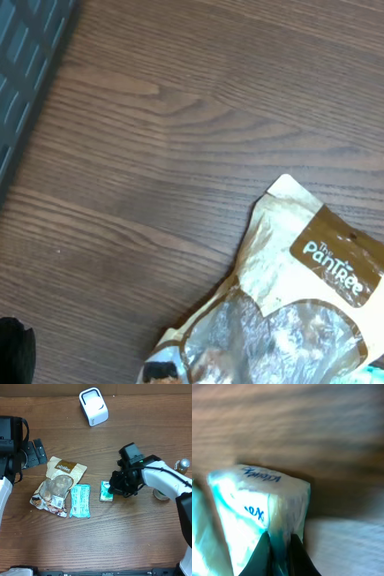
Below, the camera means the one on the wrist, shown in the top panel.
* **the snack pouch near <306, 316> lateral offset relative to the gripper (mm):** right by 74
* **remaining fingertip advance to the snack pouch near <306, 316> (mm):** 148
